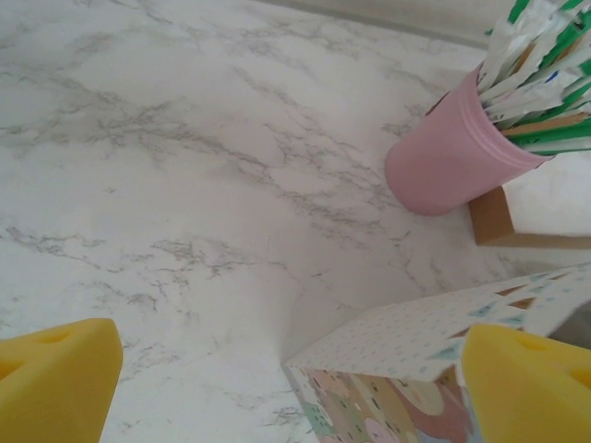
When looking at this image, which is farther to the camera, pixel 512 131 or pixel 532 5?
pixel 512 131

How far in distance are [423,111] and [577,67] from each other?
9.57 inches

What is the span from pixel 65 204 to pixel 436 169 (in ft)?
1.194

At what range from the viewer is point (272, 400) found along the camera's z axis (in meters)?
0.354

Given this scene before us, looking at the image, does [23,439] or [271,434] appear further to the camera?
[271,434]

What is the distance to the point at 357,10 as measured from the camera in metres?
0.548

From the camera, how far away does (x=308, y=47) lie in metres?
0.501

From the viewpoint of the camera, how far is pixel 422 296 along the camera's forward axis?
43.5cm

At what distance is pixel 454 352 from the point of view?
0.166 m

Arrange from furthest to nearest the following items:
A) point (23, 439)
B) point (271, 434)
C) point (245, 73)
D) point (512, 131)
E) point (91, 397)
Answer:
1. point (245, 73)
2. point (271, 434)
3. point (512, 131)
4. point (91, 397)
5. point (23, 439)

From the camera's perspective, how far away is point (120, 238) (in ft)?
1.175

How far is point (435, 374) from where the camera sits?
0.499 feet

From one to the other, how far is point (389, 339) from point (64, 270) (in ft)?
0.921

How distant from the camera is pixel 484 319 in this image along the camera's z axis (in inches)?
7.21

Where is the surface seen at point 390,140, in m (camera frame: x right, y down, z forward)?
(0.121, -0.102, 0.492)

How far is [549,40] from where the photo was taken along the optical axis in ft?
0.957

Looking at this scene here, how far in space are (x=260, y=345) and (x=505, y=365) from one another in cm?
31.1

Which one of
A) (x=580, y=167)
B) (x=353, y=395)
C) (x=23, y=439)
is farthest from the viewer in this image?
(x=580, y=167)

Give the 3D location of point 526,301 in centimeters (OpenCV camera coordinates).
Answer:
(10.6, 3.7, 17.8)

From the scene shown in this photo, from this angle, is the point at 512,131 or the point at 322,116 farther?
the point at 322,116

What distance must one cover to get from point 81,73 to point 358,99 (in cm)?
32.0

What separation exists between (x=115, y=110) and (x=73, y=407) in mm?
382

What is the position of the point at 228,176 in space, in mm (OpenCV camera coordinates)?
(-71, -48, 411)
